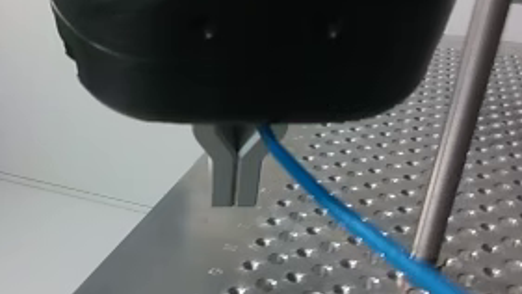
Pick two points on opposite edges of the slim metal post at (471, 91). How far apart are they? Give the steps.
Actual span: about 1.0 cm
Edges: (456, 87), (484, 95)
Span in the image = sqrt((484 - 456)^2 + (95 - 87)^2) = 29 px
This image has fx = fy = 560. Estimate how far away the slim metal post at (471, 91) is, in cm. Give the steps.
Depth = focal length * actual span / span in the image = 560 * 1.0 / 29 = 19.3 cm
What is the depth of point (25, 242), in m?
1.423
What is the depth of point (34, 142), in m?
1.594
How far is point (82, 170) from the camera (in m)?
1.573
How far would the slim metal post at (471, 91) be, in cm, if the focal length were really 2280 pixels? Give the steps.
Depth = focal length * actual span / span in the image = 2280 * 1.0 / 29 = 78.6 cm
